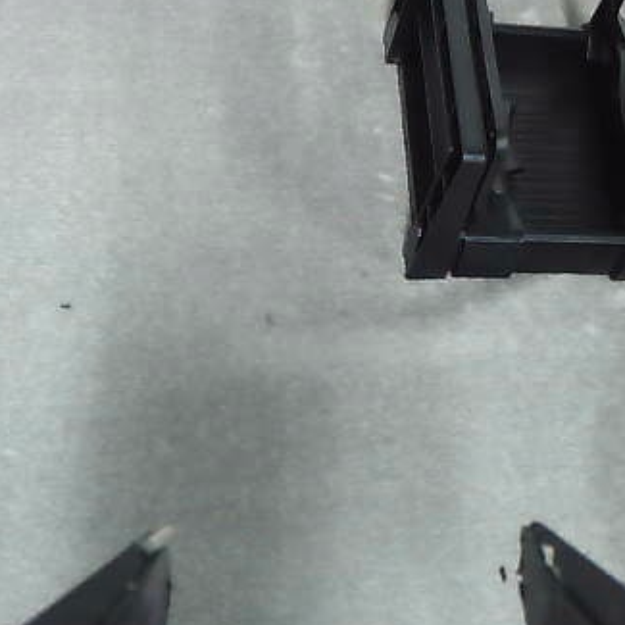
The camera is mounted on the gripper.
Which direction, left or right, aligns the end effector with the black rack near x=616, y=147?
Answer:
Right.
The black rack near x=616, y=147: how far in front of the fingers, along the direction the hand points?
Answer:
Approximately 0.27 meters.
